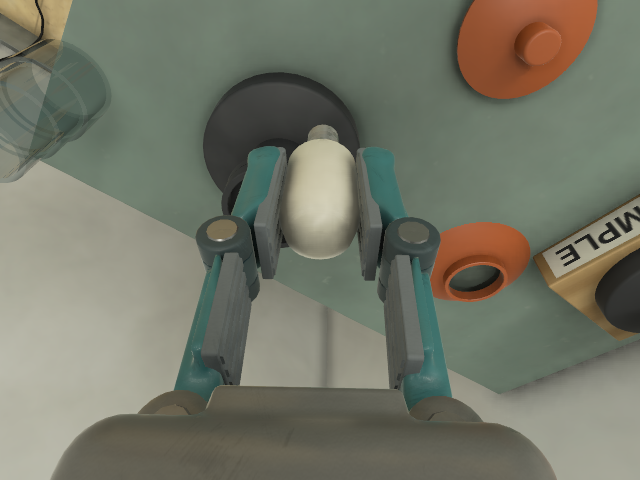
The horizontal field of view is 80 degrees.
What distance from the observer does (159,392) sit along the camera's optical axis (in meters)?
0.694

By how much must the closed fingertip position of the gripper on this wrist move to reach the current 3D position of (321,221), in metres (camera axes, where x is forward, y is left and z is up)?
(-0.021, 0.000, -0.009)

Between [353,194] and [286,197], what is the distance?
22 mm

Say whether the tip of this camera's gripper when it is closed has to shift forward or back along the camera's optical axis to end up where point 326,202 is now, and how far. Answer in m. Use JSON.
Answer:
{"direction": "back", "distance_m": 0.021}

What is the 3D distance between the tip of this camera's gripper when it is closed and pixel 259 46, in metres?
0.166

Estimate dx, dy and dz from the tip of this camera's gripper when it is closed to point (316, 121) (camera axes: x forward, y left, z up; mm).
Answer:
(126, 3, 67)

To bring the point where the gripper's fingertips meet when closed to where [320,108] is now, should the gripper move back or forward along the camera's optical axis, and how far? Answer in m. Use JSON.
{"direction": "forward", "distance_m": 0.122}

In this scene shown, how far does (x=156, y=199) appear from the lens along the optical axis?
0.338 metres

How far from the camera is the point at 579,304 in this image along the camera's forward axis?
0.362m

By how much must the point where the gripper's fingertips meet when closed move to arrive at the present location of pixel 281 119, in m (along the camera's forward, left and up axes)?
(0.123, 0.027, 0.067)

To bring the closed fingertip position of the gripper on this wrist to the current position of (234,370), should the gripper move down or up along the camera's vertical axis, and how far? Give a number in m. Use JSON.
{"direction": "down", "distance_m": 0.046}

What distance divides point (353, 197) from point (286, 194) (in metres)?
0.022

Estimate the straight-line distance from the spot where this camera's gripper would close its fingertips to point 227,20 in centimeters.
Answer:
17.3

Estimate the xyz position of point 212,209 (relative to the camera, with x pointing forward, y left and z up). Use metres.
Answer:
(0.345, 0.098, 0.028)

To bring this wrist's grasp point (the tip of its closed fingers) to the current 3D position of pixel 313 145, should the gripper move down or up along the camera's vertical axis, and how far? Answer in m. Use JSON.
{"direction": "up", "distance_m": 0.019}

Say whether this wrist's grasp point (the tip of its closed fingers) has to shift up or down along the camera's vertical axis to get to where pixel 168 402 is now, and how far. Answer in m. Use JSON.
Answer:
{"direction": "down", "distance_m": 0.045}

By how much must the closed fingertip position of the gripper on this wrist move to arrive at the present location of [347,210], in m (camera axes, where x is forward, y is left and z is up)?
(-0.018, -0.008, -0.006)

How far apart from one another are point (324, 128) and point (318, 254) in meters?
0.065

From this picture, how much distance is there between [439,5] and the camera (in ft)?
0.760

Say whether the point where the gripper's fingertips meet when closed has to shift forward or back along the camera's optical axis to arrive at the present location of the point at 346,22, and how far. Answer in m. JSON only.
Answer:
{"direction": "forward", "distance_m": 0.104}
